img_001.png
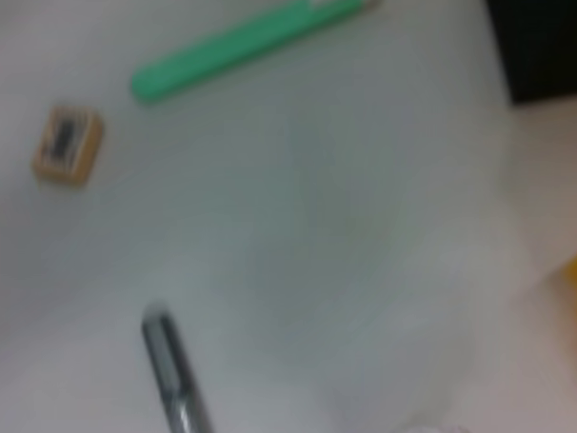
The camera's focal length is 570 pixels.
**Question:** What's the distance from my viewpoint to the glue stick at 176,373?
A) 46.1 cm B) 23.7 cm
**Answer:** B) 23.7 cm

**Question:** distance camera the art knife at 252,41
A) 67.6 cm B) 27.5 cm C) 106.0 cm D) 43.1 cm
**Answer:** B) 27.5 cm

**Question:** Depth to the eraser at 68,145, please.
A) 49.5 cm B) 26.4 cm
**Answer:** B) 26.4 cm

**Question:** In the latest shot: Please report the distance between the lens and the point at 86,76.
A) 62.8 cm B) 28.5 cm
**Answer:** B) 28.5 cm

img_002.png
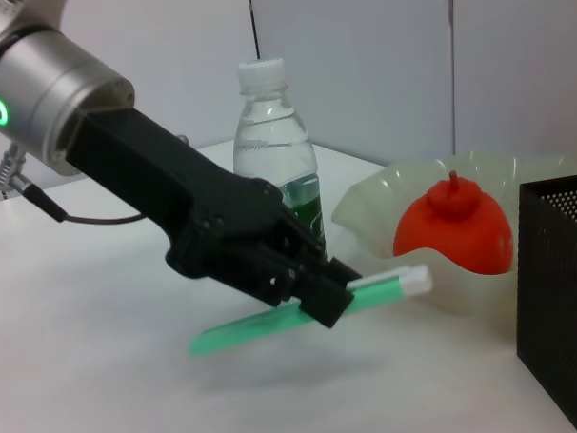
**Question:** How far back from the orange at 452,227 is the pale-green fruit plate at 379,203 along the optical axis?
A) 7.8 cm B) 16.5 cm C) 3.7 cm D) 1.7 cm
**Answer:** A) 7.8 cm

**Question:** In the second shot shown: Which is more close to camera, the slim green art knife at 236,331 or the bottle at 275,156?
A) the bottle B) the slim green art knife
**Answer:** B) the slim green art knife

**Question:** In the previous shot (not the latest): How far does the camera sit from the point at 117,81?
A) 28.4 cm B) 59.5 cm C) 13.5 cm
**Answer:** A) 28.4 cm

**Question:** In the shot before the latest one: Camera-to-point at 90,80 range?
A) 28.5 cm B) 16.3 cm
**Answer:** A) 28.5 cm

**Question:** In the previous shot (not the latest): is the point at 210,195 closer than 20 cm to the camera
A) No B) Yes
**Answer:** A) No

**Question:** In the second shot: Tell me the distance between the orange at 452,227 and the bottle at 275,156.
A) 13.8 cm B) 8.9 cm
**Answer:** A) 13.8 cm

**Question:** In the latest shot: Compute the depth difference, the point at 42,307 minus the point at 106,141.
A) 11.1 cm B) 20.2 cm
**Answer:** B) 20.2 cm

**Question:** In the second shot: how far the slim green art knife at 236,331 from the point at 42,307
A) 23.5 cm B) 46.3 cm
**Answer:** A) 23.5 cm

